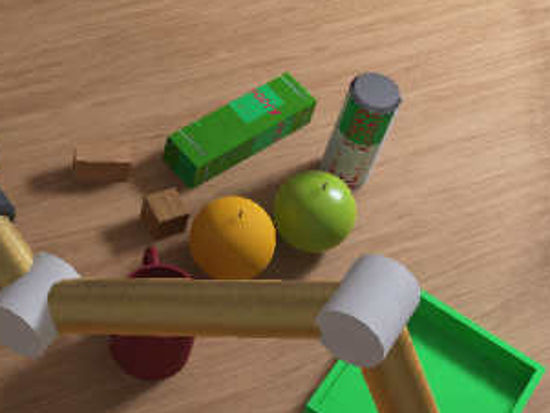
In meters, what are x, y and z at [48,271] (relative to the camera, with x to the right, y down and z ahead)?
(-0.164, 0.047, 0.960)

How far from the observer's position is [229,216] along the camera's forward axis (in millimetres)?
1262

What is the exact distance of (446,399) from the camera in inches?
50.37

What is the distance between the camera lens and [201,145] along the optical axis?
4.446 feet

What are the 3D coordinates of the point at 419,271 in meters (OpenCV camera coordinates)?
(0.146, 0.066, 1.367)

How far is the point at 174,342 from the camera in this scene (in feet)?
3.865

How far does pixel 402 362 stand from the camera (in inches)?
36.12

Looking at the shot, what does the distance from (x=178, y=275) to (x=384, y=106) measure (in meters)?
0.267

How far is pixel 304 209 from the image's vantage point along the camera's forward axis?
4.254 feet

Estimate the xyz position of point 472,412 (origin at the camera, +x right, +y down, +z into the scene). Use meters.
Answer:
(0.187, 0.195, 1.277)

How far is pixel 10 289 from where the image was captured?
0.950 m

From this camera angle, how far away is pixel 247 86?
1467mm

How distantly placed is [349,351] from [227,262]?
37.0 centimetres

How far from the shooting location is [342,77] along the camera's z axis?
1505 millimetres
